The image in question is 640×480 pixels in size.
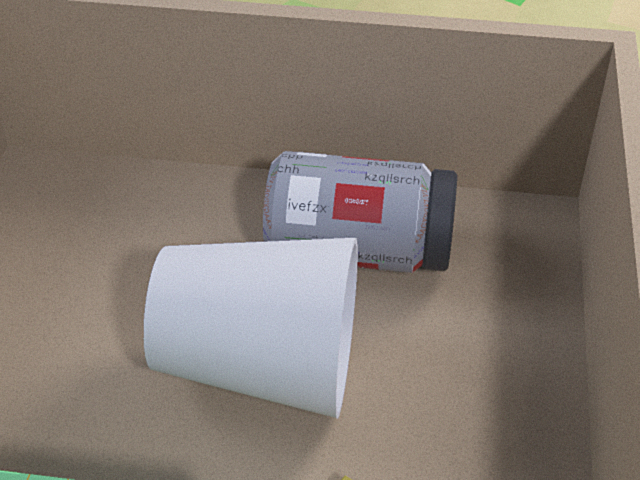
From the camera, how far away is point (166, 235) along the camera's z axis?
65.7 cm

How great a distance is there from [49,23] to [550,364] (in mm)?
353

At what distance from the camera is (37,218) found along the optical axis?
66.7 centimetres

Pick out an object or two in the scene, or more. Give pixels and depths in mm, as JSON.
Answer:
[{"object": "jar", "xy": [364, 208], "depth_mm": 593}]

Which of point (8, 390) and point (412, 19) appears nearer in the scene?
point (8, 390)

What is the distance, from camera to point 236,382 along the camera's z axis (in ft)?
1.724

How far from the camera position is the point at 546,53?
610 millimetres

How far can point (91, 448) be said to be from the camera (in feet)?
1.794

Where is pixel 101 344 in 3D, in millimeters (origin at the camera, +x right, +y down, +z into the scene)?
(-121, 58, 595)

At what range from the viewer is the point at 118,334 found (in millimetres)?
601

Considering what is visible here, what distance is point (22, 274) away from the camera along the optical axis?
24.94 inches

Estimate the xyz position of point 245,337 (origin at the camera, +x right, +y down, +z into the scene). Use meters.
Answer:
(-0.035, 0.046, 0.510)

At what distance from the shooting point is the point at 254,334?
1.669ft

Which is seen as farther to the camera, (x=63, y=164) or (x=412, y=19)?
(x=63, y=164)

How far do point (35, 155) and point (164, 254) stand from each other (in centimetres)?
21.5

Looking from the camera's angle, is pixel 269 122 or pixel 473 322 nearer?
pixel 473 322

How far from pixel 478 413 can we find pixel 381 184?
135mm

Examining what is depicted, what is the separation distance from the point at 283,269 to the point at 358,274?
0.124m
